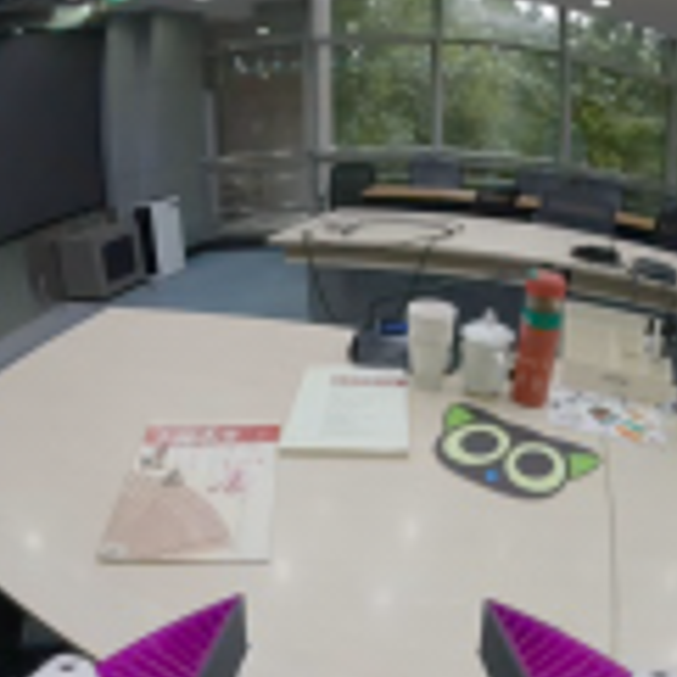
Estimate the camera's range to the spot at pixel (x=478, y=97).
Maybe 466.2cm.
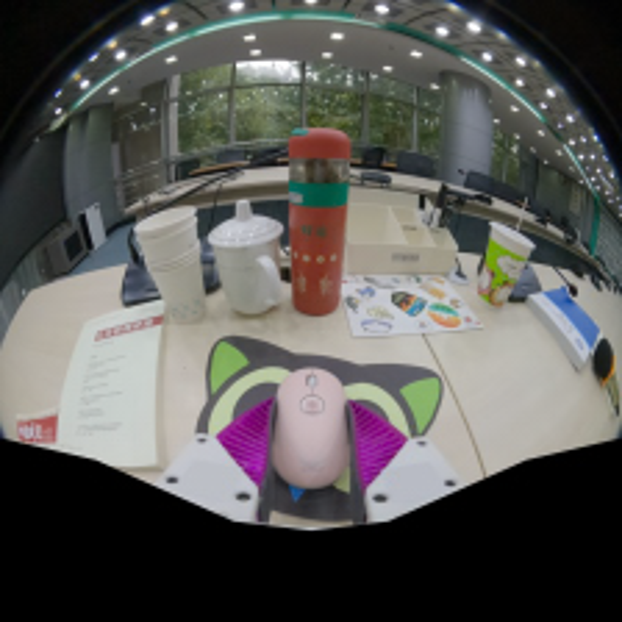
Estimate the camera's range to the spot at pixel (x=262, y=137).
Maybe 369.3cm.
